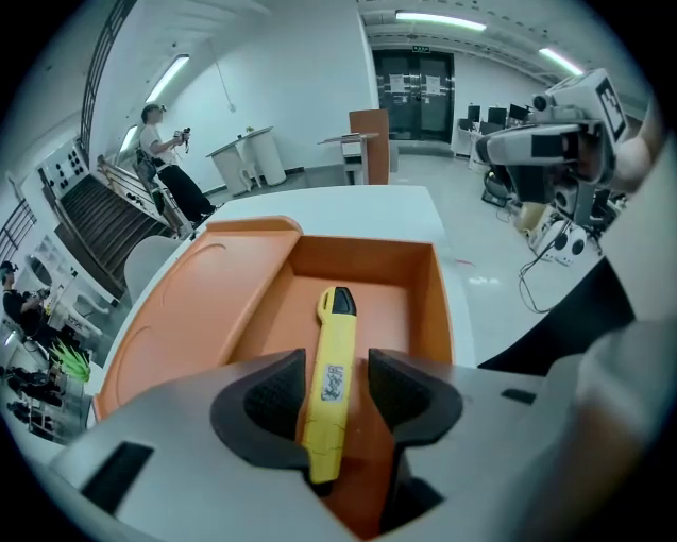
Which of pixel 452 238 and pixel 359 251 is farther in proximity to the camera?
pixel 452 238

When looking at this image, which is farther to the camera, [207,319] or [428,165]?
[428,165]

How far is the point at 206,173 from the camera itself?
97.47 inches

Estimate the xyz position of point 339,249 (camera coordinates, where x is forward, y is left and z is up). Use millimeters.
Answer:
(145, -1, 20)

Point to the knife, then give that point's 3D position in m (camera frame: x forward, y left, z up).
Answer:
(337, 323), at (0.124, 0.001, -0.042)

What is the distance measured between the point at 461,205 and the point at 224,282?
2.554 meters

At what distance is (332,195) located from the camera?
0.346 m

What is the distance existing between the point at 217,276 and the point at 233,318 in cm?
5.0

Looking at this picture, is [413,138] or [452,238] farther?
[413,138]

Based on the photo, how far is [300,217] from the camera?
0.988 ft

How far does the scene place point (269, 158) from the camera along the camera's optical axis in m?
1.817

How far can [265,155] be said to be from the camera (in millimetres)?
1765

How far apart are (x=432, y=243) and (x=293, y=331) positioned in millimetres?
145

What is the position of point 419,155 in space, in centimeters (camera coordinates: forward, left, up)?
(309.7, -192.6, 275.2)

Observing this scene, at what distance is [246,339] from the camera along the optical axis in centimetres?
10.7

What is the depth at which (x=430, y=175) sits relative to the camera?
92.51 inches

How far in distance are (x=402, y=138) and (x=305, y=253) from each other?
15.799 ft

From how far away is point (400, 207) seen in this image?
0.272 m
